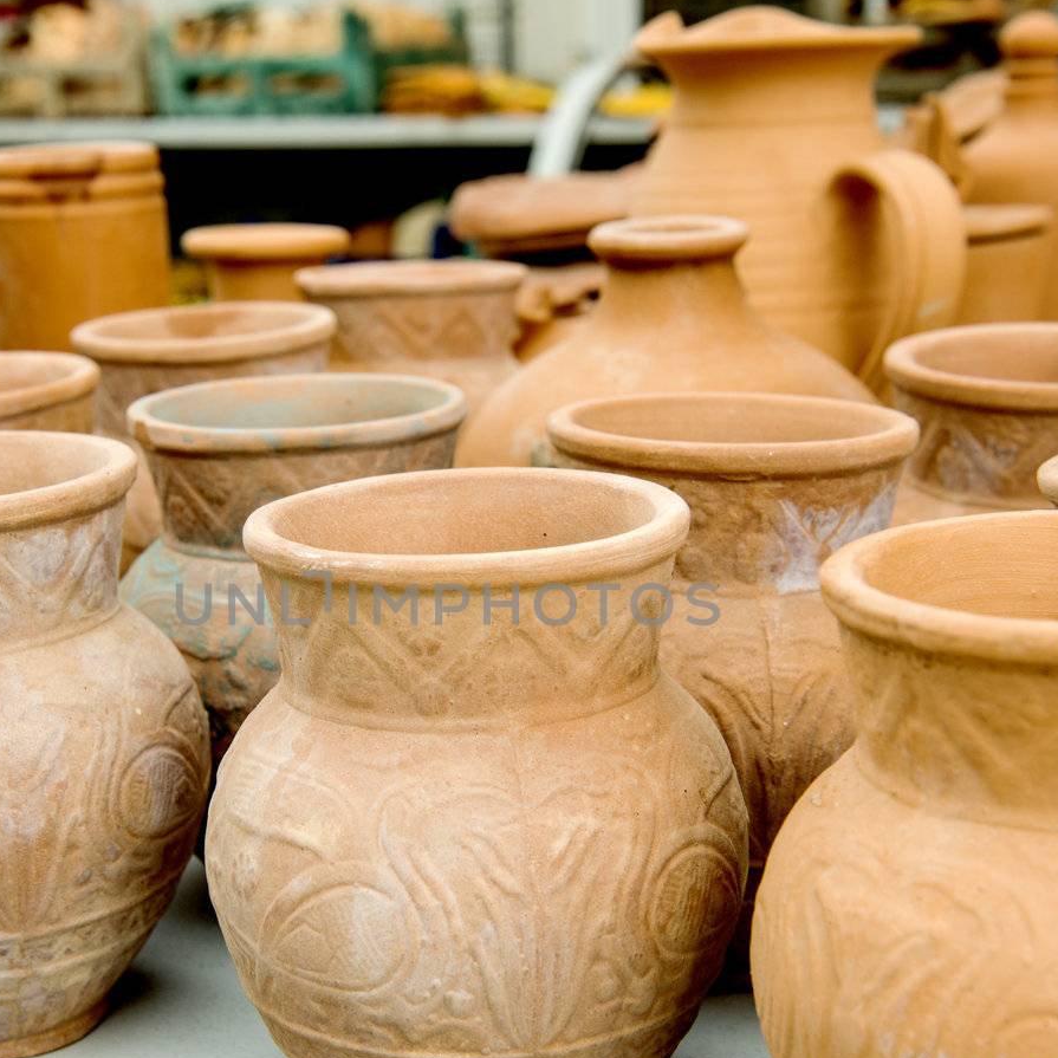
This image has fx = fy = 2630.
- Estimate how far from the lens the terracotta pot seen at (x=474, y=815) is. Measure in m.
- about 0.683 m
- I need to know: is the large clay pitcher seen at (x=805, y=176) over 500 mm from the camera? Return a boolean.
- true
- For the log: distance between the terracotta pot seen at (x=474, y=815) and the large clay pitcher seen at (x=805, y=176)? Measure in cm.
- about 42.8 cm
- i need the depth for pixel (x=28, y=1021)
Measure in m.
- about 0.799 m
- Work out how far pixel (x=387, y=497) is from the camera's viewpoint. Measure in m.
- about 0.760 m
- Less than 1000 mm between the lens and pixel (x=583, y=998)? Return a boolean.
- true
